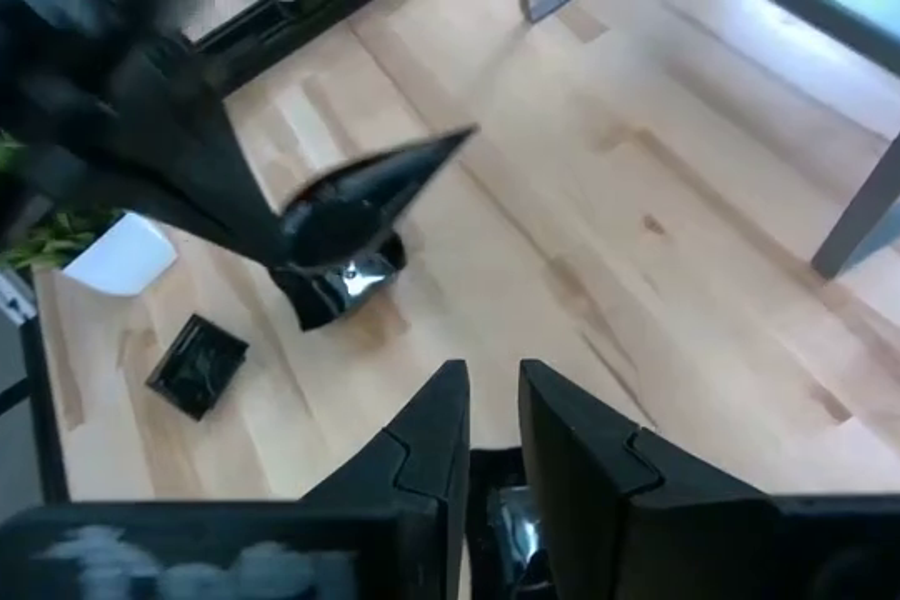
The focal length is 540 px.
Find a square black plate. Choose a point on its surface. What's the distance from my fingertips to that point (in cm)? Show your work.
Where the fingertips would meet: pixel (505, 387), depth ≈ 10.9 cm
Square black plate: pixel (190, 377), depth ≈ 38.6 cm
Ahead = object depth - fingertip depth = 38.6 - 10.9 = 27.7 cm
Right of the fingertips ≈ -19.8 cm
Down from the fingertips ≈ 4.0 cm
Distance = sqrt(ahead^2 + right^2 + down^2) = sqrt(27.7^2 + (-19.8)^2 + 4.0^2) = 34.3 cm
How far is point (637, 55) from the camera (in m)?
0.419
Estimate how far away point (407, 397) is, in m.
0.353
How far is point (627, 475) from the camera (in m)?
0.063
